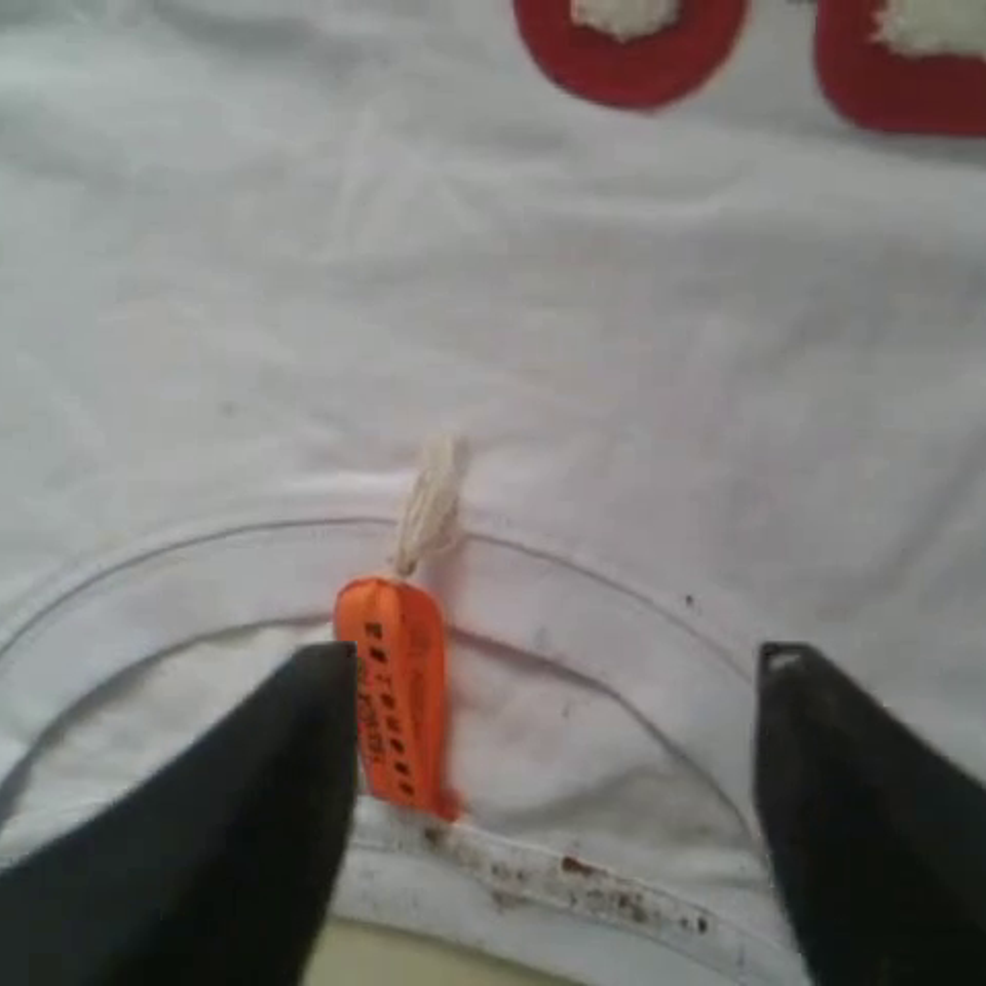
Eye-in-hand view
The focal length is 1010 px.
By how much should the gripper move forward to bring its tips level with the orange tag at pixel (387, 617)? About 4.5 cm.
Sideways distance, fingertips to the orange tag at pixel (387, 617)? Left by 2.9 cm.
